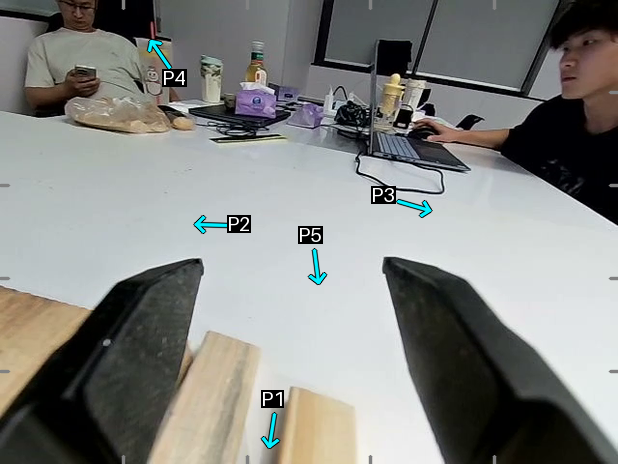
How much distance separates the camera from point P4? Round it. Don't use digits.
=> Twenty-five inches
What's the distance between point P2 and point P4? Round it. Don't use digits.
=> Twenty-four inches
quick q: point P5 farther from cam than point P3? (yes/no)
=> No
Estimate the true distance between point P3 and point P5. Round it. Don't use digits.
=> Ten inches
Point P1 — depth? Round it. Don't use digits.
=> Five inches
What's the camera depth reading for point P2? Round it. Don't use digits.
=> Eleven inches
